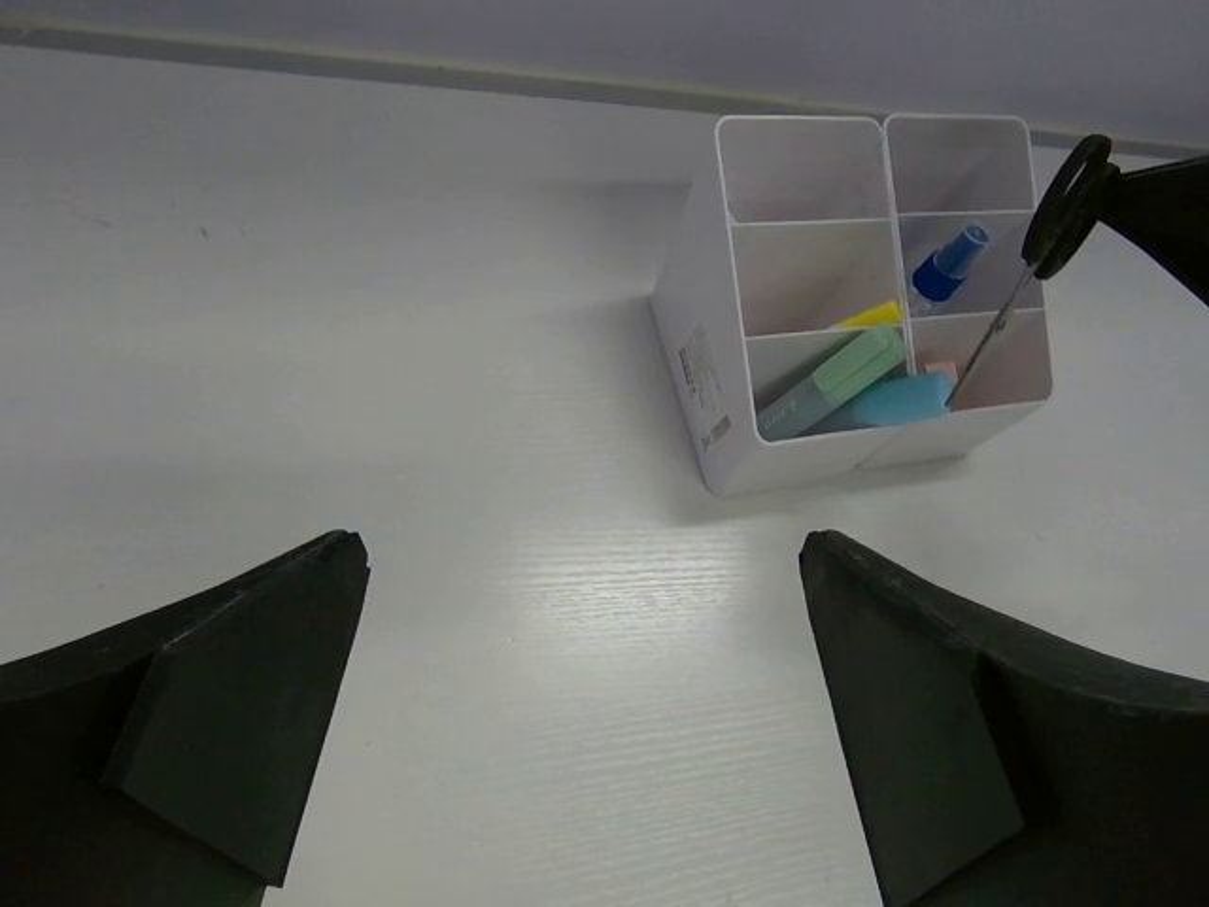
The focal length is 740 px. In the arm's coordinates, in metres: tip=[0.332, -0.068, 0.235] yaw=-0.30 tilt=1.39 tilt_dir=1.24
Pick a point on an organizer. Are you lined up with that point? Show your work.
Organizer: at (779, 203)
Spot straight below the gripper: (496, 723)
Error right in the image ≈ 0.131 m
Error up in the image ≈ 0.270 m
Image right, in the arm's axes = (cos(yaw), sin(yaw)) = (cos(-0.30), sin(-0.30)) = (0.955, -0.296)
Image up, in the arm's axes = (-sin(yaw), cos(yaw)) = (0.296, 0.955)
Move = error right × image right + error up × image up = 0.131 × (0.955, -0.296) + 0.270 × (0.296, 0.955) = (0.205, 0.219) m
Goal = tip + move = (0.332, -0.068) + (0.205, 0.219) = (0.537, 0.151) m
Distance to move = √(0.205² + 0.219²) = 0.300 m
Lined up (within 0.02 m)? 0.300 ≥ 0.02, so no
